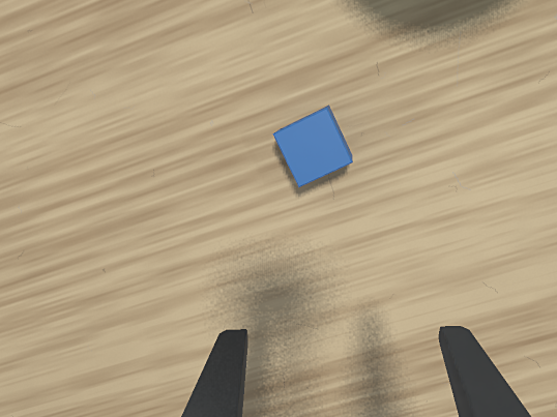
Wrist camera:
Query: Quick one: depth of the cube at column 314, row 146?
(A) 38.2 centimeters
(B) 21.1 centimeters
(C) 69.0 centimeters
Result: B
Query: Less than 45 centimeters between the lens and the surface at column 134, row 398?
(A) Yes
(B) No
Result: A
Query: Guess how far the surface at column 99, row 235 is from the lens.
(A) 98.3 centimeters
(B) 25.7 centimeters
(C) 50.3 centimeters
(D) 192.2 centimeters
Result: B
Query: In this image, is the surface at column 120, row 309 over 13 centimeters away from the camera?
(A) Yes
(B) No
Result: A
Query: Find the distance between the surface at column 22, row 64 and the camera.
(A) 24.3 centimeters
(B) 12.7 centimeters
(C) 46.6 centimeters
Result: A
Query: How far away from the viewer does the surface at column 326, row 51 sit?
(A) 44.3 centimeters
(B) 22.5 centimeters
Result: B
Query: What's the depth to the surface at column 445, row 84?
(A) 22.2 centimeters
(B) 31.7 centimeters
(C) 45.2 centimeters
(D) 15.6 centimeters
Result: A
